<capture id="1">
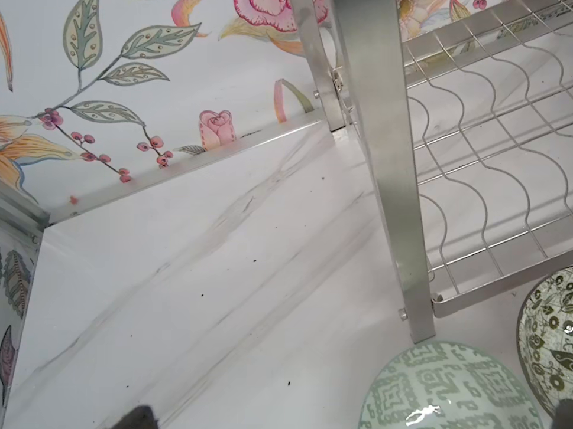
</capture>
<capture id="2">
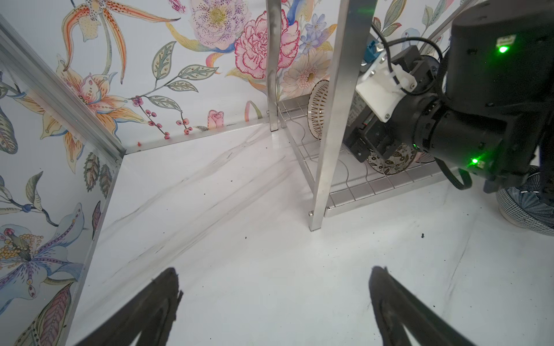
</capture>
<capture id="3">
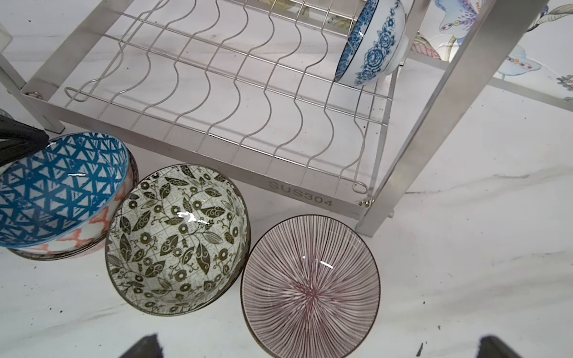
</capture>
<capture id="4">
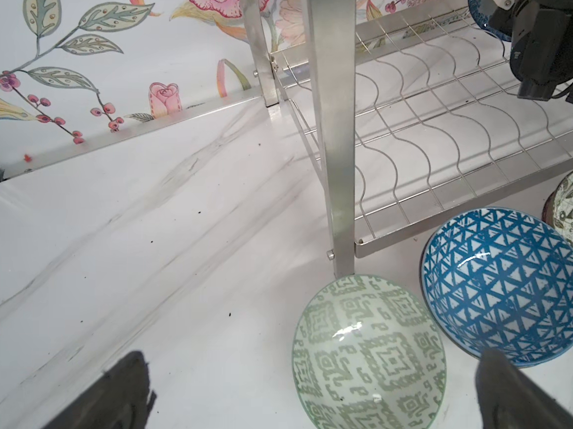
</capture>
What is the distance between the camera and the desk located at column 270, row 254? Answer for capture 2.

About 0.334 metres from the camera.

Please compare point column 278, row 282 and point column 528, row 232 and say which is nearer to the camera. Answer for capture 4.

Point column 528, row 232.

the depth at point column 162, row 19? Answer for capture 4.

The depth is 0.429 metres.

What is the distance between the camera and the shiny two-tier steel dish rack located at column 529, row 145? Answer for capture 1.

That's 0.348 metres.

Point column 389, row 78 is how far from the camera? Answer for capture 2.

Roughly 0.220 metres from the viewpoint.

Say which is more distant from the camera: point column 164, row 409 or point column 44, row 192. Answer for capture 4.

Point column 44, row 192 is the farther one.

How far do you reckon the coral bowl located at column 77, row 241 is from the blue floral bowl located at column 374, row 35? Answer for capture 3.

Approximately 0.324 metres.

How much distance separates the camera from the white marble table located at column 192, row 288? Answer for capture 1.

Maybe 0.446 metres.

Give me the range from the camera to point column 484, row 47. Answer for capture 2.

Approximately 0.127 metres.

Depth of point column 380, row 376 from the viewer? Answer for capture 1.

Close to 0.279 metres.

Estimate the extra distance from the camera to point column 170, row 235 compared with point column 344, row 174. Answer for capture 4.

Estimated 0.205 metres.

